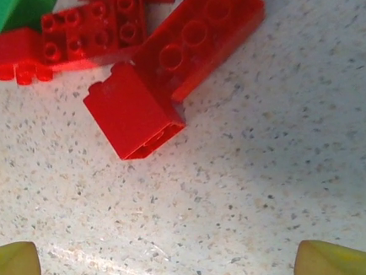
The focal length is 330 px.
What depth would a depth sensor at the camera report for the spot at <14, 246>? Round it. 8 cm
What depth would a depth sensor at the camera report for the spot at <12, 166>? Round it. 21 cm
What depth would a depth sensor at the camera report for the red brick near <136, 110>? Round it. 16 cm
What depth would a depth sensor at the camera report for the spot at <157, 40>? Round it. 17 cm
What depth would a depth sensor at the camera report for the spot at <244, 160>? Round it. 18 cm
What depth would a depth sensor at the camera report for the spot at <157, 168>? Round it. 19 cm
